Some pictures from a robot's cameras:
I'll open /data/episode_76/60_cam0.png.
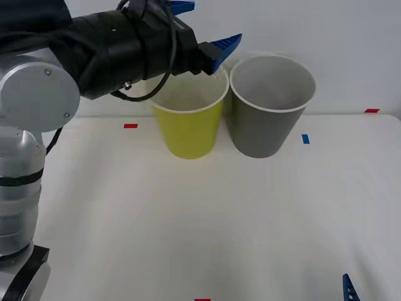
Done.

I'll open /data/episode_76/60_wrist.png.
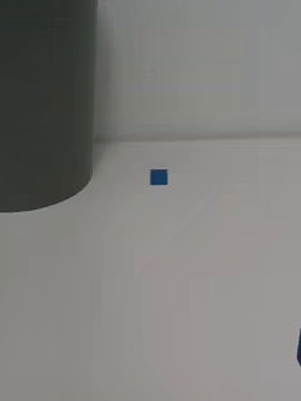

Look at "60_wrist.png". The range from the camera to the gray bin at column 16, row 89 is 17.9 inches.
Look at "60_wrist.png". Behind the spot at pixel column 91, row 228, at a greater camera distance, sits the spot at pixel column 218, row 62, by 5.2 inches.
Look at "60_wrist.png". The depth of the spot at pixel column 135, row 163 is 24.3 inches.
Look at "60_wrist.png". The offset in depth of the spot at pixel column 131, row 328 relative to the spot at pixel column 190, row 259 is -2.7 inches.
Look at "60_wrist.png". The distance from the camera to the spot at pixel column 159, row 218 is 19.7 inches.
